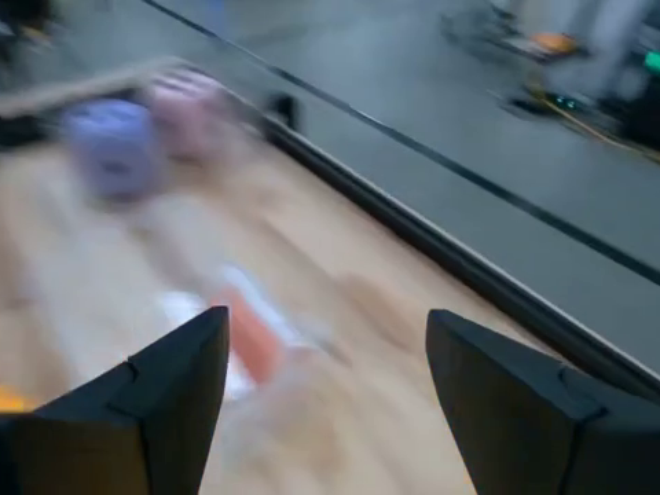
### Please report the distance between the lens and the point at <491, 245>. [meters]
1.83 metres

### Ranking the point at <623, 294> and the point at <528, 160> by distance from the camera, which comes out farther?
The point at <528, 160>

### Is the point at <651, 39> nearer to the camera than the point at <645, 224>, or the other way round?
The point at <645, 224>

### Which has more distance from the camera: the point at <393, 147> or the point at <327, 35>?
The point at <327, 35>

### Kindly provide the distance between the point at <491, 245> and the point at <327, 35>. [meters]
2.54 metres

